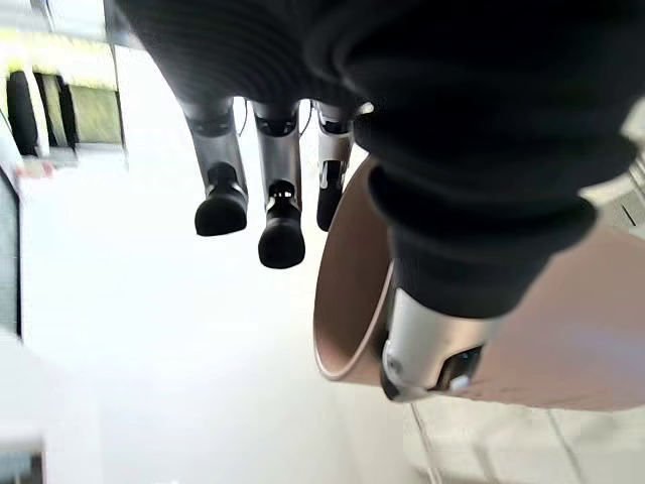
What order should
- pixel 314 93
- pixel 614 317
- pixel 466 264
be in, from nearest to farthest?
1. pixel 466 264
2. pixel 314 93
3. pixel 614 317

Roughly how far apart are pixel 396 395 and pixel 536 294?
5.9 cm

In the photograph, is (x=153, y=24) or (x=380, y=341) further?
(x=380, y=341)

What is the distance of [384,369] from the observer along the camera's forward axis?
103mm

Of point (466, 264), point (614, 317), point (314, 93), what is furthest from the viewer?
point (614, 317)

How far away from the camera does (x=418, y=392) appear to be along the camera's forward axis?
0.323 ft

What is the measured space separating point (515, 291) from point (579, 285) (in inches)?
2.69

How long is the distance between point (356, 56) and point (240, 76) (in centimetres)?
3.6

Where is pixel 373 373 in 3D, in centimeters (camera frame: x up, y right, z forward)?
(-4.2, 1.8, 11.4)

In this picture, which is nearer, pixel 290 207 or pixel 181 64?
pixel 181 64

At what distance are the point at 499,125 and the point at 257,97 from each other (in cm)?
6.2

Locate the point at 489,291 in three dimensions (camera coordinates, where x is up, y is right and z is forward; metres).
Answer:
(-0.007, 0.034, 0.065)

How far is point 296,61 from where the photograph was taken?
7.1cm

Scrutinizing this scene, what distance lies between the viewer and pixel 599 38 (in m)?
0.04

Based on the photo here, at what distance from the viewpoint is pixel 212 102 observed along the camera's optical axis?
94mm

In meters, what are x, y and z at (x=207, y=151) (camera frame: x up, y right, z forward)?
(0.039, -0.043, 0.115)

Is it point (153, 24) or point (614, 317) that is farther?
point (614, 317)

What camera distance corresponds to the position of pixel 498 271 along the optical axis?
6.1cm

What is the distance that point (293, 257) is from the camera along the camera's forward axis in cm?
12.9

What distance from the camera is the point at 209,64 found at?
0.07 metres

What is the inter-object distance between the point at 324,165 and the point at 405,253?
9.5 cm

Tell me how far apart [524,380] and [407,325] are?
0.08m

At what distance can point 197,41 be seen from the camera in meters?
0.07
